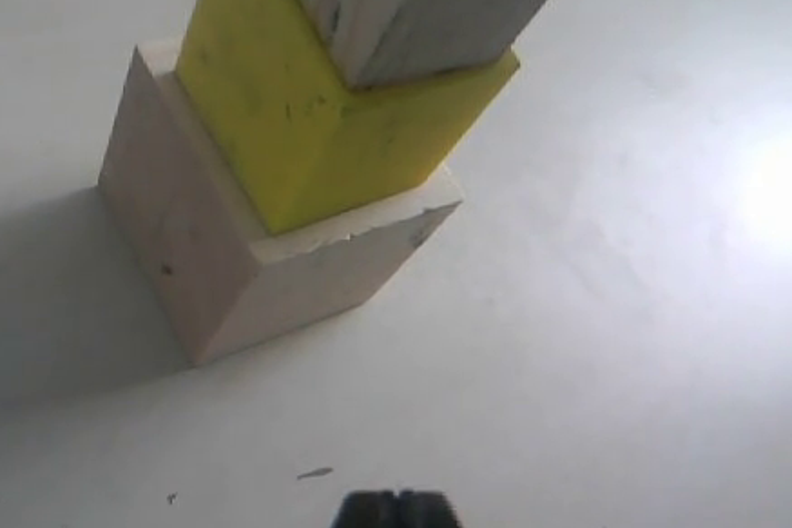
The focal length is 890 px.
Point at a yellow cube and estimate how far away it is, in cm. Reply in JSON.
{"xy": [310, 117], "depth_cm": 21.9}
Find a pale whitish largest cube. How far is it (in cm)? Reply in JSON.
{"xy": [256, 260], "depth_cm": 25.0}
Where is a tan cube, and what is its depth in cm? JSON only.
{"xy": [399, 0], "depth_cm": 18.6}
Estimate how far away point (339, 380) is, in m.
0.337
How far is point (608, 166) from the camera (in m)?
0.457
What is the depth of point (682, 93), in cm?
51.0
